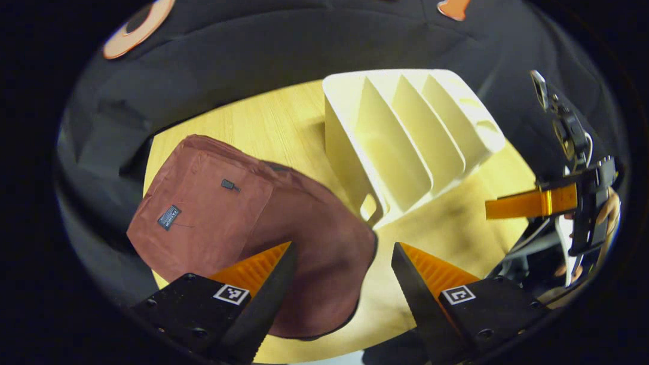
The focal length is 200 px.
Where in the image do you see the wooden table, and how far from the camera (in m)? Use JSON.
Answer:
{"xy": [269, 123], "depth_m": 0.472}

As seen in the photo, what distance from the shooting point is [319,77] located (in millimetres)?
514

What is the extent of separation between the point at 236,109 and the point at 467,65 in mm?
863

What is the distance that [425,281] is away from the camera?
0.265 ft

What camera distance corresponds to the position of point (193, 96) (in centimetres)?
37.3

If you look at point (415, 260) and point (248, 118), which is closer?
point (415, 260)

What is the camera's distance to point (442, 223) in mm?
347

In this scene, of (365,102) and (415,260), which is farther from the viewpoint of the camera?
(365,102)

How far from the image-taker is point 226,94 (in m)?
0.43

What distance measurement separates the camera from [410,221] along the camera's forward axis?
35.1 cm

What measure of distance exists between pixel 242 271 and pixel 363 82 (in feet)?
1.15

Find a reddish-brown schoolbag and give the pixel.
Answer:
(221, 218)

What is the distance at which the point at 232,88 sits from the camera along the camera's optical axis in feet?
1.38

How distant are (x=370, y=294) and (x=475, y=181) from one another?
0.41 metres

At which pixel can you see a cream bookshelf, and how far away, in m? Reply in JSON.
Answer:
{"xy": [406, 134], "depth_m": 0.260}

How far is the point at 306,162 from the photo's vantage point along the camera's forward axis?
42.3 centimetres

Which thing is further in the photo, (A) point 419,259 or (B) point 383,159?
(B) point 383,159

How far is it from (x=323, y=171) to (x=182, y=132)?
0.46 metres

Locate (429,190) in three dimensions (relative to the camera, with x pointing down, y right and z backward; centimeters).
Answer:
(1.5, 15.6, -25.3)

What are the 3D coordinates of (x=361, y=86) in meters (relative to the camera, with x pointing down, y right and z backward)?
(-0.197, 0.064, -0.300)
